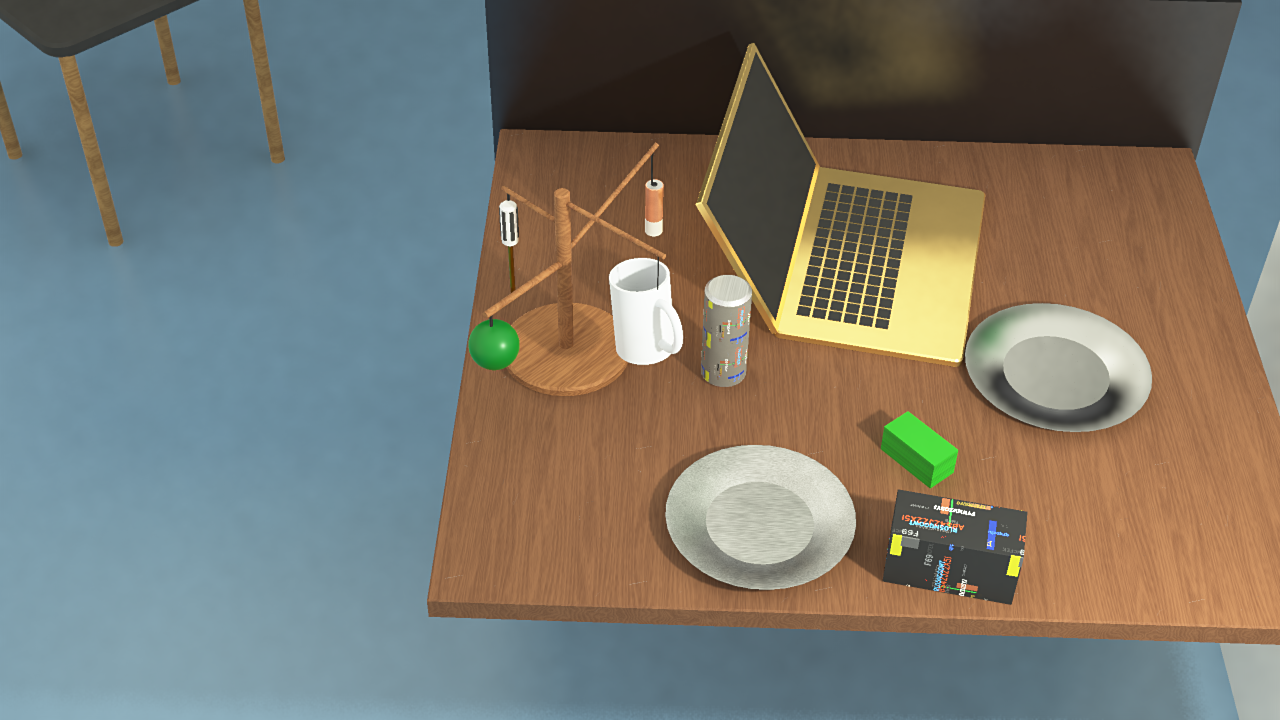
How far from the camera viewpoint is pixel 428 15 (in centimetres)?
386.3

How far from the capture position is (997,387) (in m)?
1.96

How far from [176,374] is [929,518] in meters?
1.71

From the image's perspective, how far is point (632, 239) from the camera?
1.80m

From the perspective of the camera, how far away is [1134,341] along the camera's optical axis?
2016 mm

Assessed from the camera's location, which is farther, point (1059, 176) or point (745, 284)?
point (1059, 176)

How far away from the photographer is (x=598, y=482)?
1.87 metres

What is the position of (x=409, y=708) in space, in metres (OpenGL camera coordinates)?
(-0.342, -0.517, -2.519)

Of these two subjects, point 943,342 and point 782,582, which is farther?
point 943,342

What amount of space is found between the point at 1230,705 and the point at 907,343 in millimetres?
937

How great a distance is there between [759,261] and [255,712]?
1.07m

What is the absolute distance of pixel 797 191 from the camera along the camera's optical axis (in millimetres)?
2173

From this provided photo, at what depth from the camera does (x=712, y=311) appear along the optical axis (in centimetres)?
189.7

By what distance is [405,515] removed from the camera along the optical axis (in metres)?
2.79

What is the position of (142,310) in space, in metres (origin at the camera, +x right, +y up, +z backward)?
(-0.920, 0.092, -3.141)

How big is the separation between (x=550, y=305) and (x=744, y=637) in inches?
31.36

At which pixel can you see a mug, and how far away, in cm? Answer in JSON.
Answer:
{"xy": [643, 312], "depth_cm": 183.5}

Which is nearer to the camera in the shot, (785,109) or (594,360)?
(594,360)
